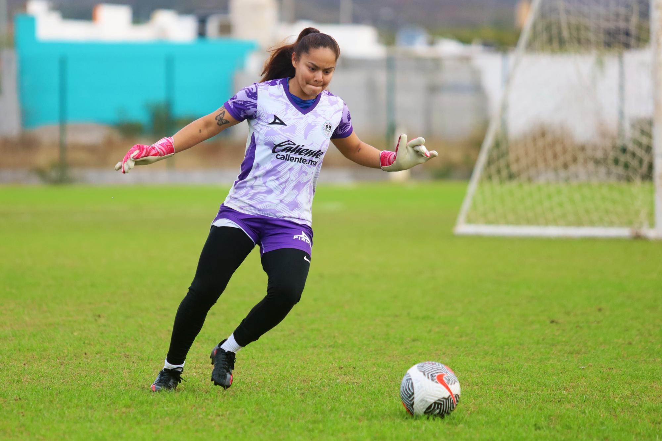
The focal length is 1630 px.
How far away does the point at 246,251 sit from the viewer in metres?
9.09

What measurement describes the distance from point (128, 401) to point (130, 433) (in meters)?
1.01

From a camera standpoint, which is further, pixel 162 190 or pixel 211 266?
pixel 162 190

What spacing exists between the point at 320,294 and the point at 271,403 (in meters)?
6.95

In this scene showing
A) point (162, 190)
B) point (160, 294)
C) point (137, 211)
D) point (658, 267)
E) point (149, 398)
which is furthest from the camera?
point (162, 190)

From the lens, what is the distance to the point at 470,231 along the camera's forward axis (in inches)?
981

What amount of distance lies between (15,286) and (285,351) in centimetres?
567

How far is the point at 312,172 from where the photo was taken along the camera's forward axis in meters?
9.35

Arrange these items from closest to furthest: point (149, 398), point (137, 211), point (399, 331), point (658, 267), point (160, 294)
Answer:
point (149, 398) < point (399, 331) < point (160, 294) < point (658, 267) < point (137, 211)

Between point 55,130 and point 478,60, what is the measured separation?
1687 cm

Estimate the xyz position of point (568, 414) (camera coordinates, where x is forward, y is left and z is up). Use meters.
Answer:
(8.23, -1.20, -0.98)

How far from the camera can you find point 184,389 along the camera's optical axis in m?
9.11

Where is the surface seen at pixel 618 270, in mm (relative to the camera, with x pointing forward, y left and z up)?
(17984, -3164, -554)

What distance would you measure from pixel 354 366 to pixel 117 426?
8.78 ft

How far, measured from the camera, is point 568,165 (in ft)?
106

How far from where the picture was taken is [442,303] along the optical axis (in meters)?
14.6

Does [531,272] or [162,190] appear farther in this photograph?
[162,190]

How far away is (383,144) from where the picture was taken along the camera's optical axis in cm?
5572

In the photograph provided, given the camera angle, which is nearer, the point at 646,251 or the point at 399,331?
the point at 399,331

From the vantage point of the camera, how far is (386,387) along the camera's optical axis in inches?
364

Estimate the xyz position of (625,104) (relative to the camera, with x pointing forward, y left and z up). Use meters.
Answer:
(29.44, -5.32, 2.09)

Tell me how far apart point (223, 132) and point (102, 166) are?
244 inches

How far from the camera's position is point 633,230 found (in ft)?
76.3
